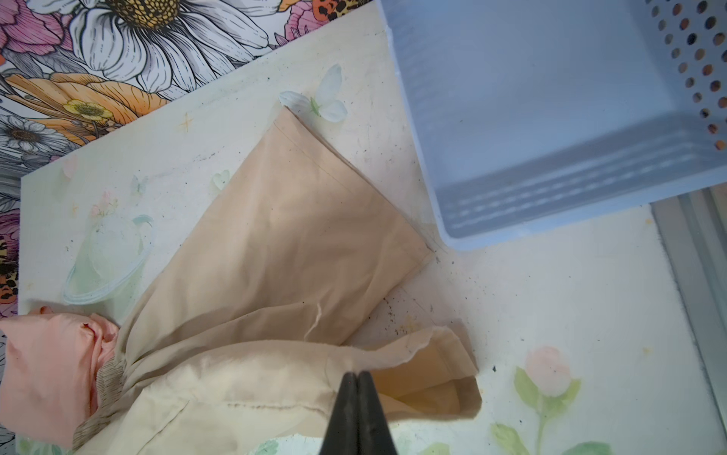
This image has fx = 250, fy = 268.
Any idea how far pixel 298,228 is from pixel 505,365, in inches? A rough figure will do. 12 inches
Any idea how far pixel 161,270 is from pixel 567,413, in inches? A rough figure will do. 23 inches
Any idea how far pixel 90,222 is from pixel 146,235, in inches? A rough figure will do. 6 inches
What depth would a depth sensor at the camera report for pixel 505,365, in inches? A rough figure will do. 11 inches
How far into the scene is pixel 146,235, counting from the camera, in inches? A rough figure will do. 18 inches
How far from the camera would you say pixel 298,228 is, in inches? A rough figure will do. 14 inches
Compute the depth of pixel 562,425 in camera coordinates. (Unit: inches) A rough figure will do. 10 inches
